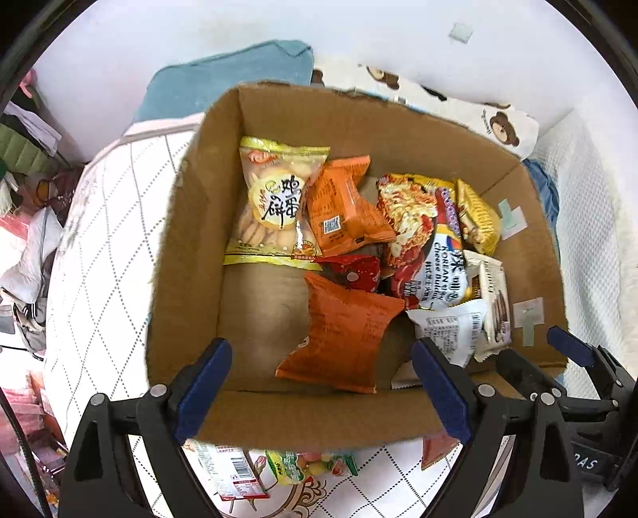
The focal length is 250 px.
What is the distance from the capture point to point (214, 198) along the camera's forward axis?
0.172 meters

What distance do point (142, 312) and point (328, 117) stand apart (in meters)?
0.262

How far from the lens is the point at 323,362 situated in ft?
0.570

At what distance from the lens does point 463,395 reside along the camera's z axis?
2.59 inches

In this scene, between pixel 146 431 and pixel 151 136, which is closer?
pixel 146 431

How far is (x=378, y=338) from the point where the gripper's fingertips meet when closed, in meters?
0.061

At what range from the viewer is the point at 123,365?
18.9cm

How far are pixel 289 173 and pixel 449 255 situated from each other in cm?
16.5

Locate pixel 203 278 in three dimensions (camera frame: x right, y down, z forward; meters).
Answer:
(-0.083, 0.007, 0.161)

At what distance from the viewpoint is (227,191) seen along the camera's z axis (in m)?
0.195

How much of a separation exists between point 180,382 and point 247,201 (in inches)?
7.07

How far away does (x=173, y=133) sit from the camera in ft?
0.792

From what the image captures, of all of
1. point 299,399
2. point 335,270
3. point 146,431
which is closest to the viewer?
point 146,431

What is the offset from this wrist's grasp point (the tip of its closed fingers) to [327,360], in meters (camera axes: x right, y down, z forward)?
(0.006, 0.033, 0.043)

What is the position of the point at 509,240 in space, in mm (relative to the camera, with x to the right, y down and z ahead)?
(225, -33, 227)

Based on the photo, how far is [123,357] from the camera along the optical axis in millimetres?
191

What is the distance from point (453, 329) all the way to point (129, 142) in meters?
0.456

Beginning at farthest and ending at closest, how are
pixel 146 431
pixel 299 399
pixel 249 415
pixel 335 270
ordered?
pixel 335 270 > pixel 299 399 > pixel 249 415 > pixel 146 431

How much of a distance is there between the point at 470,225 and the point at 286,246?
7.40 inches

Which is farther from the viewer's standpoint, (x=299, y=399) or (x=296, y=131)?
(x=296, y=131)

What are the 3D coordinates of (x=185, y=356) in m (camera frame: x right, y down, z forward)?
(-0.081, 0.053, 0.125)

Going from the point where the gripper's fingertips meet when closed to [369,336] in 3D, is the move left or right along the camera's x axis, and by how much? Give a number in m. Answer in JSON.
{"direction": "right", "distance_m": 0.036}

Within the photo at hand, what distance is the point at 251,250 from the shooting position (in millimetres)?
205

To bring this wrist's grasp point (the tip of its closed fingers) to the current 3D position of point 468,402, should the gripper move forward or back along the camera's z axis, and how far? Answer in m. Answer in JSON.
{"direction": "back", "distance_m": 0.068}

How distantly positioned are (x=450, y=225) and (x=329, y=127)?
0.150 meters

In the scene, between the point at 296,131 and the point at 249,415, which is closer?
the point at 249,415

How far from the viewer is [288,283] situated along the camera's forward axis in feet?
0.705
